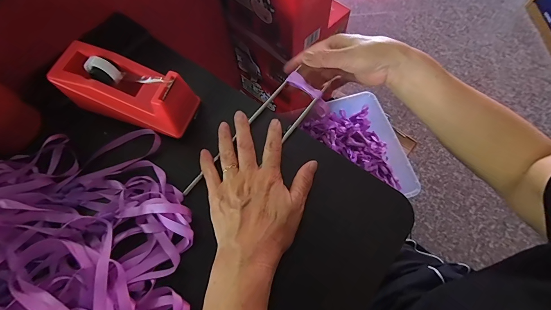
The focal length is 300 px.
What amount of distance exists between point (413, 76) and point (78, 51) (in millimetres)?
397

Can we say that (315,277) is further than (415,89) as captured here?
Yes

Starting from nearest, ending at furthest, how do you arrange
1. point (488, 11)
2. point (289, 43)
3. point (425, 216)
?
point (289, 43)
point (425, 216)
point (488, 11)

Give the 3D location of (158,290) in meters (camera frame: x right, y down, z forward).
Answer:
(-0.112, 0.131, 0.286)

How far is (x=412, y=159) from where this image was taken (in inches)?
45.47

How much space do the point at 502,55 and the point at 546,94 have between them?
0.245m

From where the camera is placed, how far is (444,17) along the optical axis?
1508mm

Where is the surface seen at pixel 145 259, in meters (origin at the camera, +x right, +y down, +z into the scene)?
(-0.130, 0.105, 0.299)

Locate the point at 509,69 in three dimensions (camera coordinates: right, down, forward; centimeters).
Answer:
(104.8, -38.2, 133.2)

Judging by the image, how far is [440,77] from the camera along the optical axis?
0.355 metres

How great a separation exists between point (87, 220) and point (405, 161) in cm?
66.0

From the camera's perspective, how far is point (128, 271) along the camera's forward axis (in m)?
0.287

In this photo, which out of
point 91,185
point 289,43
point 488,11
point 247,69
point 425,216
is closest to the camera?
point 91,185

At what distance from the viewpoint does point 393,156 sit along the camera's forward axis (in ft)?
2.533

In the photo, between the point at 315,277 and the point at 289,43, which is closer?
the point at 315,277

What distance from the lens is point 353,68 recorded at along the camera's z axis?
365mm

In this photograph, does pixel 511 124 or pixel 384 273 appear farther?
pixel 384 273

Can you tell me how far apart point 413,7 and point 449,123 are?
1.439 metres

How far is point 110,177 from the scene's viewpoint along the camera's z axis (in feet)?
1.133

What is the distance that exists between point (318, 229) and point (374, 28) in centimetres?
129.5

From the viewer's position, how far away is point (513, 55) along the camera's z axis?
4.472 ft

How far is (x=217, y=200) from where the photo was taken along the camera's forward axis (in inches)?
12.03

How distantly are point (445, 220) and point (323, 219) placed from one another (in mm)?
774
